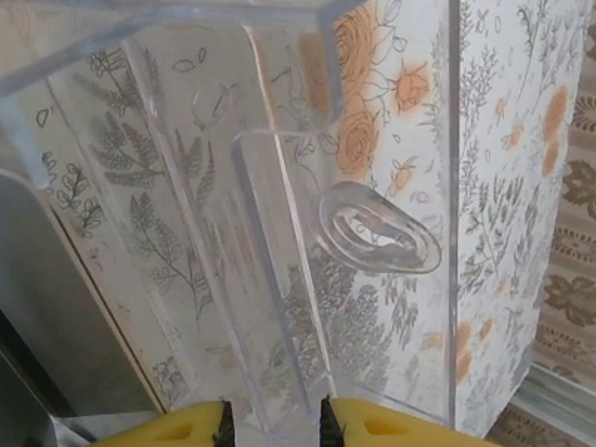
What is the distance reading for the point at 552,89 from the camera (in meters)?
0.397

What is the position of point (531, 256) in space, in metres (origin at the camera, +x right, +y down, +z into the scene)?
(0.197, 0.027, 0.499)

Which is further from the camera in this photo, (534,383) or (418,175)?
(534,383)

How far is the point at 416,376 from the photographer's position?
0.390 m

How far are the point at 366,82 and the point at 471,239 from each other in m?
0.184

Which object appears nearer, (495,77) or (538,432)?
(495,77)

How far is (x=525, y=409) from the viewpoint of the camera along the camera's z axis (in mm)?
680

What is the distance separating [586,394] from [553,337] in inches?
2.88

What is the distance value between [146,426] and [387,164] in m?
0.204

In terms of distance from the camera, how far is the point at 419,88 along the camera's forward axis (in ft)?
0.869

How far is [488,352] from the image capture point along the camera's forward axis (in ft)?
1.649

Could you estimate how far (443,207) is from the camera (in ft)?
1.075

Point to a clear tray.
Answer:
(238, 72)

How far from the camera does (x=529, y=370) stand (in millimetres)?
701

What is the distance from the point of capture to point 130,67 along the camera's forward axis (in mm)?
145

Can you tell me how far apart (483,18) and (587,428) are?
1.743 feet

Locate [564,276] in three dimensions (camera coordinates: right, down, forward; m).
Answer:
(0.270, 0.054, 0.603)

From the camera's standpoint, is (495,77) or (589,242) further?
(589,242)
